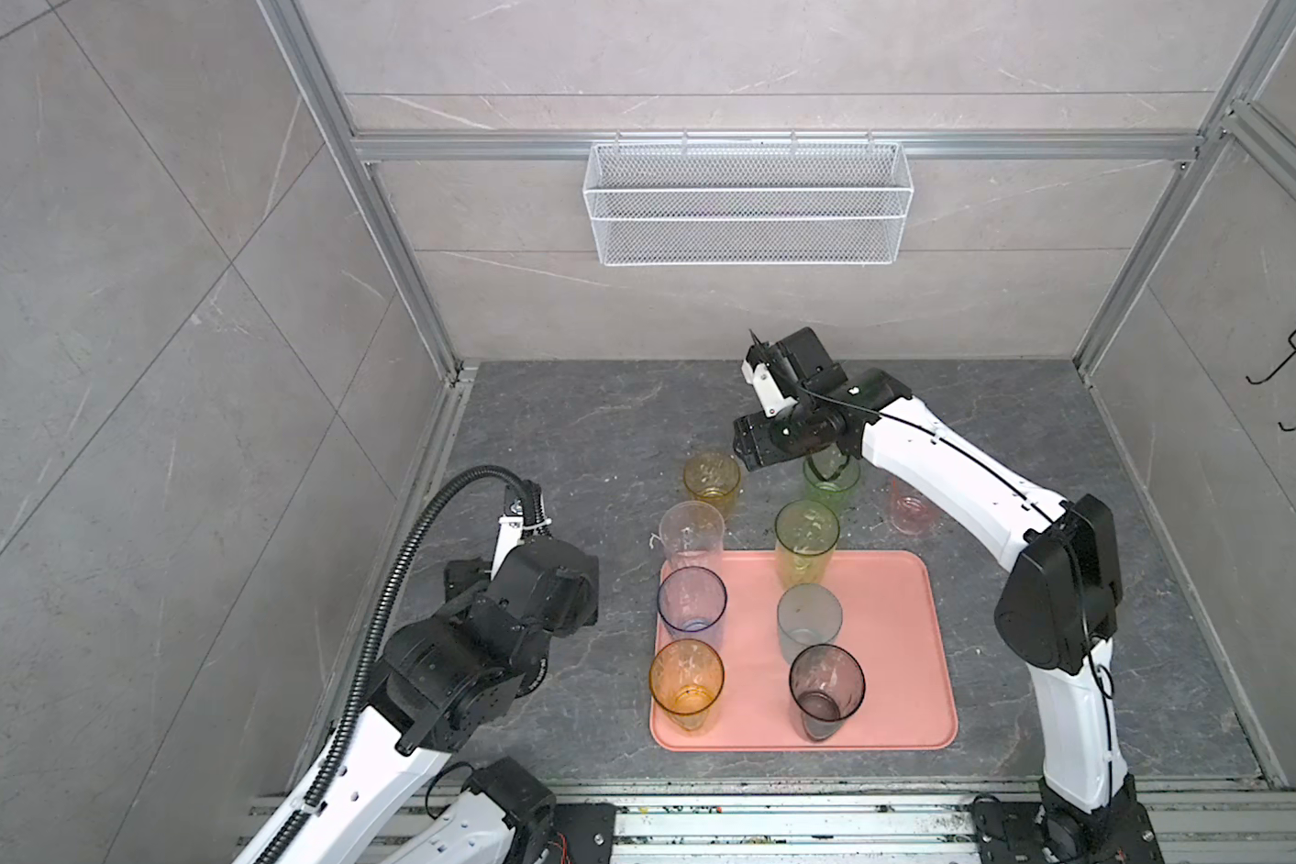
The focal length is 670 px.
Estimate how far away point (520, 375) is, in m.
1.221
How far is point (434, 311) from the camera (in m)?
1.168
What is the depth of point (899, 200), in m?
0.916
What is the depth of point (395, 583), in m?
0.451
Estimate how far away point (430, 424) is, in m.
1.217
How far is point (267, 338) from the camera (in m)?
0.801
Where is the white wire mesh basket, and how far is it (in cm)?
(650, 214), 90.4 cm
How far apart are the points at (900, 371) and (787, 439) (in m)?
0.523
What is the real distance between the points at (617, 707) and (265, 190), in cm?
76.6
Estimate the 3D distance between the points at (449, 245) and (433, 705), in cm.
84.1
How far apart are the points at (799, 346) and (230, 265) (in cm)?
63.5
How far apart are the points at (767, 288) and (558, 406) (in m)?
0.420
